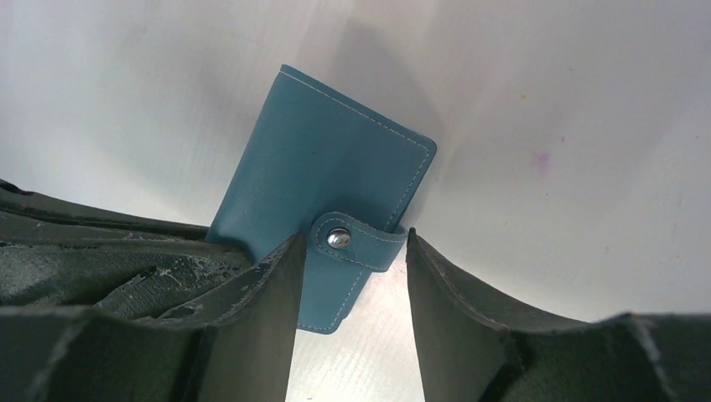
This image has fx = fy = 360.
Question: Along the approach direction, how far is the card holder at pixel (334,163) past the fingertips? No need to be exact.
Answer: About 2 cm along the axis.

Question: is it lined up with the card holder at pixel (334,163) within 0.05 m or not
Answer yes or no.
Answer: Yes

